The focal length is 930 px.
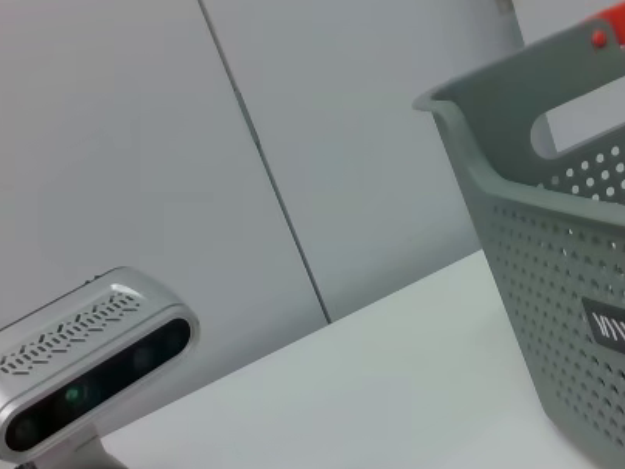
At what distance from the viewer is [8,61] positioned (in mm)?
771

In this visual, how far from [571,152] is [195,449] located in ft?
1.144

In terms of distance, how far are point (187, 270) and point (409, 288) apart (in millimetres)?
201

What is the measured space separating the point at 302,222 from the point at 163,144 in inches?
5.67

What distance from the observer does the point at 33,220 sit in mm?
795

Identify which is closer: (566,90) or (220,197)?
(566,90)

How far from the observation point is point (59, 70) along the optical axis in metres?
0.783

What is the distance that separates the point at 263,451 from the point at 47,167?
314 millimetres

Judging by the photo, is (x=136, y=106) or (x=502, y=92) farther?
(x=136, y=106)

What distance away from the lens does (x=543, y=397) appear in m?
0.508

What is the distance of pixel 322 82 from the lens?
84.7cm

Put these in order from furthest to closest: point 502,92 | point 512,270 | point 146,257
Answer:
point 146,257 > point 502,92 > point 512,270

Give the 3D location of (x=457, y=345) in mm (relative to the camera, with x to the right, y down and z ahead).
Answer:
(107, 82, 687)

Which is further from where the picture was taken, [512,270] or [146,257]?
[146,257]

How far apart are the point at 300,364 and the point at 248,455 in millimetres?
137

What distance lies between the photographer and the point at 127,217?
2.678 feet

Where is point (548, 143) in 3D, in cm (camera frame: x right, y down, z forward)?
(22.7, -8.8, 90.6)

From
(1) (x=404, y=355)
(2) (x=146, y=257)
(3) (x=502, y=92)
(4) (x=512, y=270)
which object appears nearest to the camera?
(4) (x=512, y=270)

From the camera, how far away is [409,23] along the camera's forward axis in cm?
85.9

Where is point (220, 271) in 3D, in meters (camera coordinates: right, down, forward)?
(-0.083, 0.034, 0.846)

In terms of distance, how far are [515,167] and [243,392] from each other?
1.091ft

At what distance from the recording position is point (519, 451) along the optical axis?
52.0cm

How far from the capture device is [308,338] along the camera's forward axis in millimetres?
827
